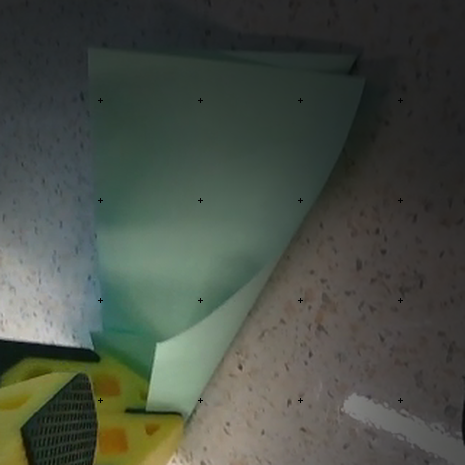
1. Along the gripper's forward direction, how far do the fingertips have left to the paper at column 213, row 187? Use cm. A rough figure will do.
10 cm
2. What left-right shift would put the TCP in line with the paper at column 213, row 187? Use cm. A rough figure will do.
Left by 2 cm
